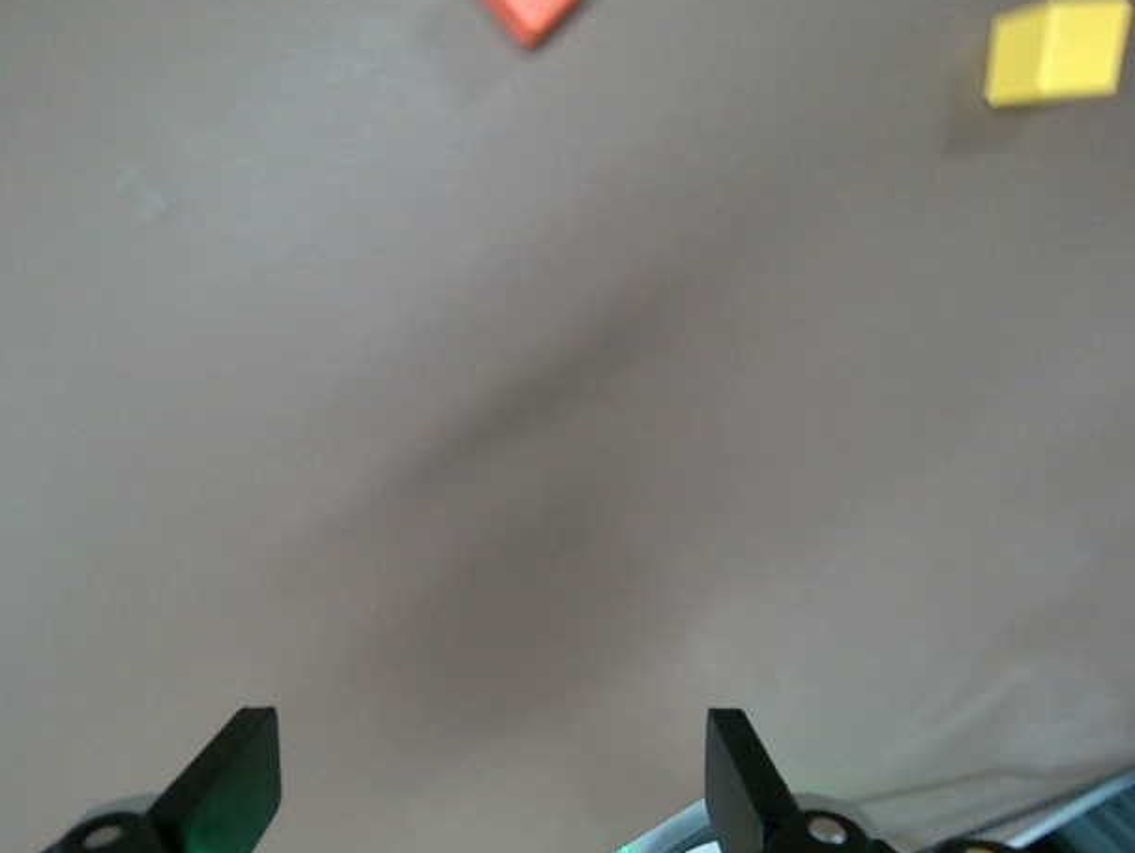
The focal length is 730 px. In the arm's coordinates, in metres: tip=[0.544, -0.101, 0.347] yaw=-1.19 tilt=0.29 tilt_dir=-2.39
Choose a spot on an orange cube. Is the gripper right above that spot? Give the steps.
Orange cube: at (529, 27)
Going straight down, the gripper lands at: (468, 362)
Error right in the picture ≈ 0.043 m
Error up in the picture ≈ 0.193 m
Picture right, in the arm's axes = (cos(yaw), sin(yaw)) = (cos(-1.19), sin(-1.19)) = (0.372, -0.928)
Picture up, in the arm's axes = (-sin(yaw), cos(yaw)) = (0.928, 0.372)
Move = error right × picture right + error up × picture up = 0.043 × (0.372, -0.928) + 0.193 × (0.928, 0.372) = (0.195, 0.032) m
Target = tip + move = (0.544, -0.101) + (0.195, 0.032) = (0.739, -0.069) m
Distance to move = √(0.195² + 0.032²) = 0.198 m
Lined up (within 0.02 m)? 0.198 ≥ 0.02, so no
